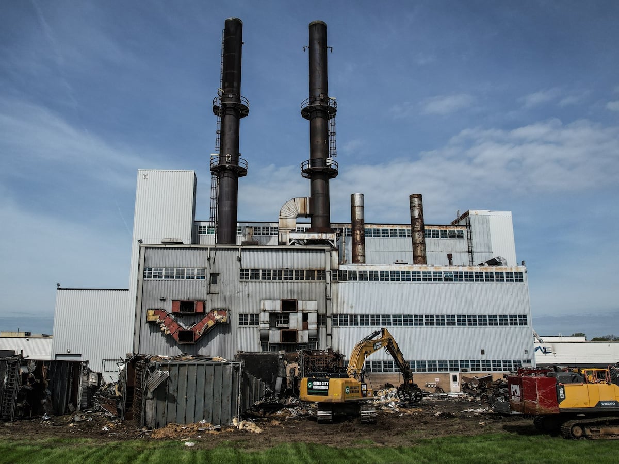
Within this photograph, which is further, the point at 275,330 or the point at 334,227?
the point at 334,227

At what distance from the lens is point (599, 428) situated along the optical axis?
59.6ft

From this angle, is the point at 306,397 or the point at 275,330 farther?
the point at 275,330

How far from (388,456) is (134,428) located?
10486 millimetres

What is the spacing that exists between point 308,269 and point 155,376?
20549 millimetres

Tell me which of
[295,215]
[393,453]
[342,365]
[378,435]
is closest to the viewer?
[393,453]

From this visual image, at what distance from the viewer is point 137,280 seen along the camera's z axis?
37.5m

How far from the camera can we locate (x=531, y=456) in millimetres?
15524

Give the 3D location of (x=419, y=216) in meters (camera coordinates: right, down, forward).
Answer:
(11.11, -1.55, 50.52)

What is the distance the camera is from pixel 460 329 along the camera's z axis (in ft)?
132

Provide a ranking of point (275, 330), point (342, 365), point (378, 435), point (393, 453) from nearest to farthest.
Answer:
1. point (393, 453)
2. point (378, 435)
3. point (342, 365)
4. point (275, 330)

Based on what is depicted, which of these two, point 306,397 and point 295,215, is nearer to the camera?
point 306,397

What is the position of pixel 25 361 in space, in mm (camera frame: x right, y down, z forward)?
(-13522, 6138, 23164)

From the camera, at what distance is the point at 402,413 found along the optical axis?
2615cm

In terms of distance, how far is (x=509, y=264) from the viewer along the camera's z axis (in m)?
57.4

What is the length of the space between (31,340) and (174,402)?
181ft

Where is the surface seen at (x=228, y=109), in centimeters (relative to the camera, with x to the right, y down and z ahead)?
(-774, -1165, 4685)

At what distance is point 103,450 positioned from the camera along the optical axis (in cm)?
1598

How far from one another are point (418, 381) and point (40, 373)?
2666 centimetres

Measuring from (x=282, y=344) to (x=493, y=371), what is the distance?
17189mm

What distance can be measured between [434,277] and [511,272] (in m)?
6.88

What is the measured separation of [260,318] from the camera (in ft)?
122

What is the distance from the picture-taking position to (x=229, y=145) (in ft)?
152
